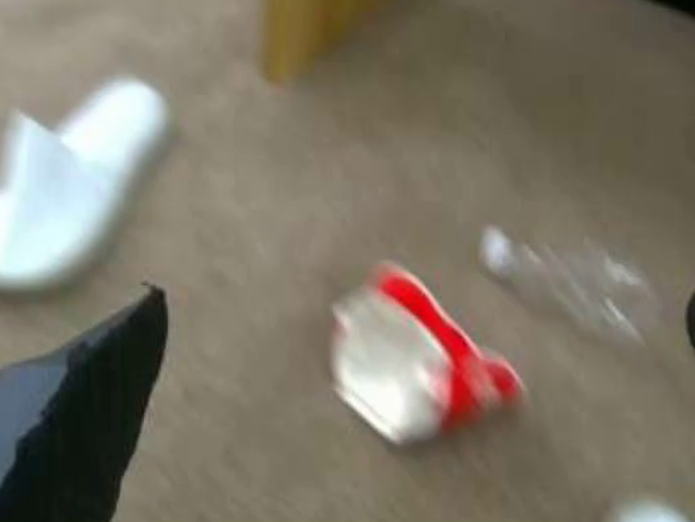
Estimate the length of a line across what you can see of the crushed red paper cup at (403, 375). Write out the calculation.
Real size ≈ 10.3 cm
Opposite edges: (364, 418), (453, 322)
Size in the image = √((453 − 364)² + (418 − 322)²) = 131 px
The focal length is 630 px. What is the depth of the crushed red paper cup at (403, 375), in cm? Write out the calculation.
Depth = focal length × real size / size in the image = 630 × 10.3 / 131 = 49.5 cm
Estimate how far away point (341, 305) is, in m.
0.590
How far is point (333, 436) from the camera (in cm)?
50.5
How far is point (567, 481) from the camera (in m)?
0.511
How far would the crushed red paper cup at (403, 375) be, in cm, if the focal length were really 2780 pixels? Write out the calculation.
Depth = focal length × real size / size in the image = 2780 × 10.3 / 131 = 218.6 cm
